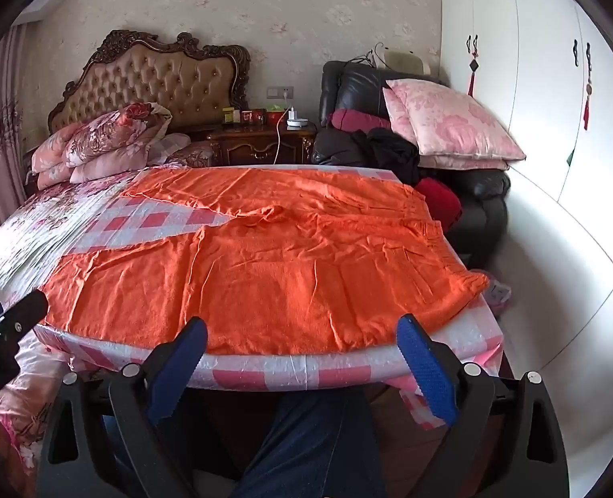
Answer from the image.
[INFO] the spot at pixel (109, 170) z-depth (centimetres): 102.5
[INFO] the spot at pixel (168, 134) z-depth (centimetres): 142.4
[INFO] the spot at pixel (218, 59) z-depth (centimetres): 116.3
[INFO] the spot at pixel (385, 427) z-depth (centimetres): 62.9
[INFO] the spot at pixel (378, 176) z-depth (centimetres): 66.0
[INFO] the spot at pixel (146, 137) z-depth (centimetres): 112.0
